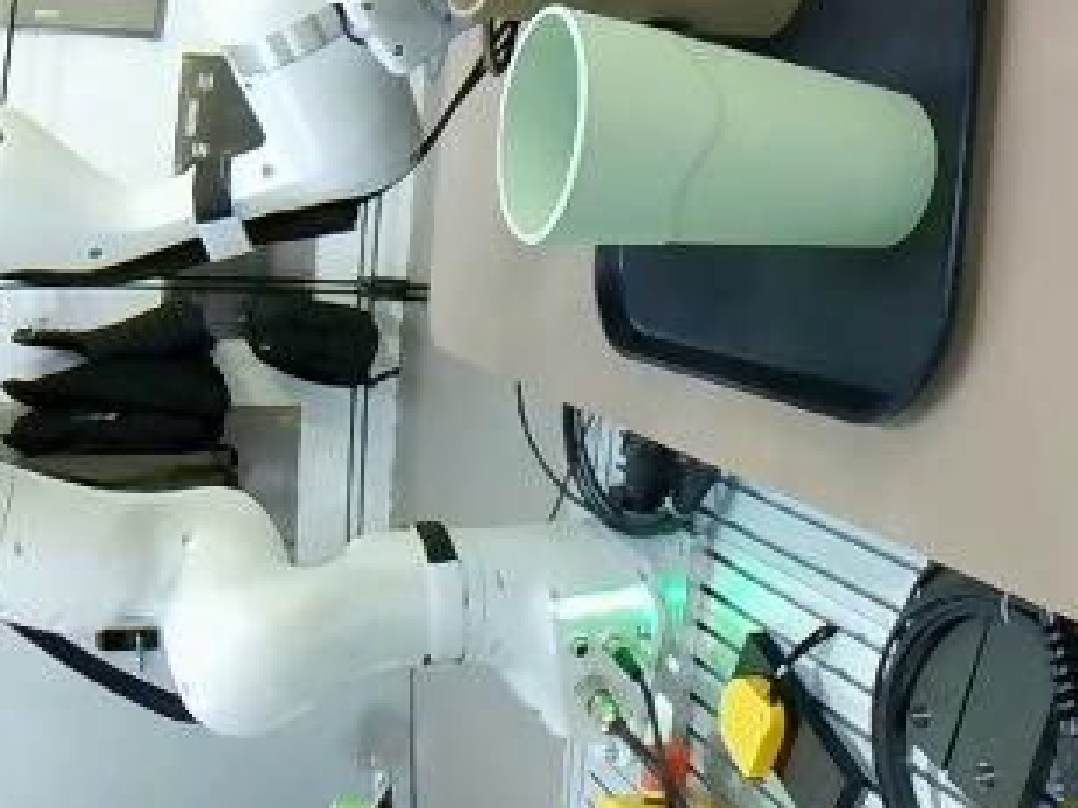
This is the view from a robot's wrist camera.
the mint cup at [638, 134] z-depth - 42.0 cm
width across the mint cup at [638, 134] - 7.4 cm
measured depth of the tray at [834, 334] - 56.3 cm
the mint cup at [638, 134] long side - 17.2 cm
